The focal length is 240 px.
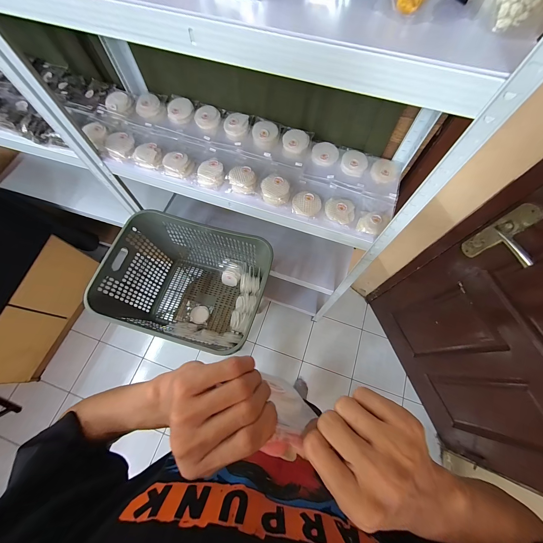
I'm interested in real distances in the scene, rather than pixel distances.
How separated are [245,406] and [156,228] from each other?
98.8cm

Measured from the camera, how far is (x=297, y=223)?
2.262 ft

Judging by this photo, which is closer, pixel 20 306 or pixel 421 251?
pixel 421 251

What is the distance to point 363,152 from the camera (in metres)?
0.755

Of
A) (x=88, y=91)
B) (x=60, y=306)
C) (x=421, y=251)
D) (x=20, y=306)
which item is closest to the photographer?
(x=88, y=91)

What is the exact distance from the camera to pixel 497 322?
0.839 meters

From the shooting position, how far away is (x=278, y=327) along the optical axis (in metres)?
1.553

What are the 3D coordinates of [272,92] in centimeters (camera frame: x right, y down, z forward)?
(0.4, -50.8, 69.4)

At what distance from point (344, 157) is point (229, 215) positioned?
58.6 centimetres

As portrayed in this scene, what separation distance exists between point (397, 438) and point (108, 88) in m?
1.158

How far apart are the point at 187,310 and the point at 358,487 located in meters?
1.054

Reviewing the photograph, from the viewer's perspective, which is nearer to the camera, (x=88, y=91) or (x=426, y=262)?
(x=88, y=91)

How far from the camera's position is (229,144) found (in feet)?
2.474

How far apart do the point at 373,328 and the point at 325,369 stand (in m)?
0.395

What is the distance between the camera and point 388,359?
148.2 cm

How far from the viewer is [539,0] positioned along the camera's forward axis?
0.920 ft

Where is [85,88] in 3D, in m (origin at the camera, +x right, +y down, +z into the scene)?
(-0.618, -0.607, 0.811)

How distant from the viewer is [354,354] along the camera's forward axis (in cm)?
150.6

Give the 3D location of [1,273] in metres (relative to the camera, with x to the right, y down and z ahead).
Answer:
(-1.198, 0.008, 1.082)

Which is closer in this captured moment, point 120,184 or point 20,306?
point 120,184

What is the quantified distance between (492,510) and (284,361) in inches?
51.56

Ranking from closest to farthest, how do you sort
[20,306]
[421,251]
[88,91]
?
[88,91]
[421,251]
[20,306]

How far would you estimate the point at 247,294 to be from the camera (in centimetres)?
105.7
